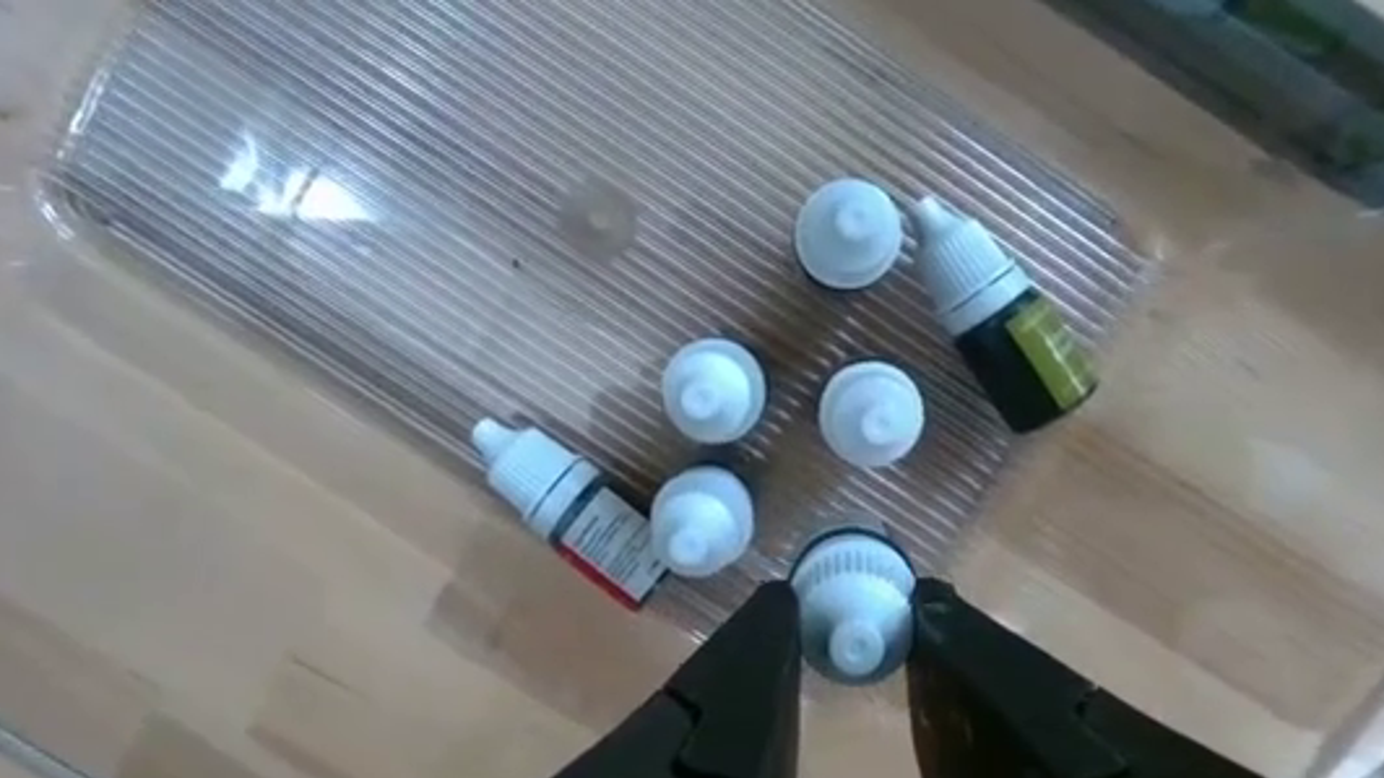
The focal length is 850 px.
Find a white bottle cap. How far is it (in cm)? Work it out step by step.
Location: (849, 230)
Edges: (848, 180), (848, 290)
Size in pixels = 290 − 180 = 110 px
Physical size ≈ 1.7 cm
Depth = focal length × physical size ÷ size in pixels = 850 × 1.7 ÷ 110 = 13.1 cm
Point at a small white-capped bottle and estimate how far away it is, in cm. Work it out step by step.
Location: (576, 511)
Edges: (480, 421), (657, 583)
Size in pixels = √((657 − 480)² + (583 − 421)²) = 240 px
Physical size ≈ 4.8 cm
Depth = focal length × physical size ÷ size in pixels = 850 × 4.8 ÷ 240 = 17.0 cm
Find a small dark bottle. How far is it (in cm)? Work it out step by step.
Location: (1000, 316)
Edges: (924, 201), (1062, 415)
Size in pixels = √((1062 − 924)² + (415 − 201)²) = 255 px
Physical size ≈ 4.7 cm
Depth = focal length × physical size ÷ size in pixels = 850 × 4.7 ÷ 255 = 15.7 cm
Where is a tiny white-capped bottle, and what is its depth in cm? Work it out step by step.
Location: (872, 412)
Edges: (872, 362), (872, 467)
Size in pixels = 467 − 362 = 105 px
Physical size ≈ 1.7 cm
Depth = focal length × physical size ÷ size in pixels = 850 × 1.7 ÷ 105 = 13.8 cm
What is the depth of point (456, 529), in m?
0.185
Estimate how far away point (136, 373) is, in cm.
18.3
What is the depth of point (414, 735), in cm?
19.3
